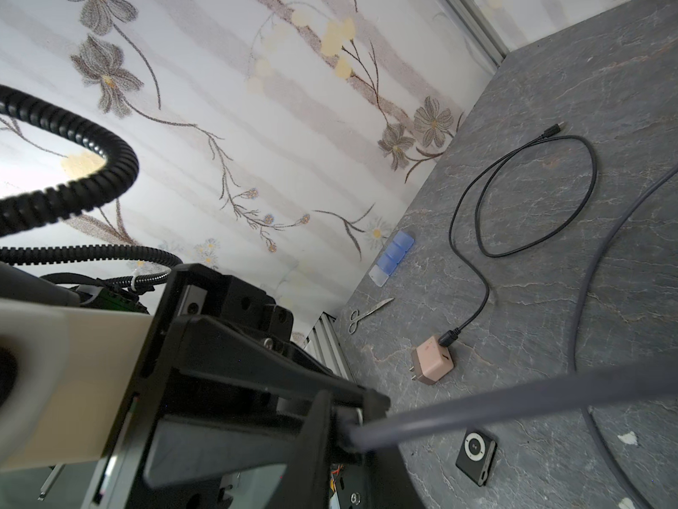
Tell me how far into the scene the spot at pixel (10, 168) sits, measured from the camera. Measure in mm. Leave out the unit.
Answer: 515
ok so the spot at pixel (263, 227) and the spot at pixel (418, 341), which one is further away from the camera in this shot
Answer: spot at pixel (263, 227)
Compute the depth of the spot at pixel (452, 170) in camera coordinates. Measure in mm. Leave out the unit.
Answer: 575
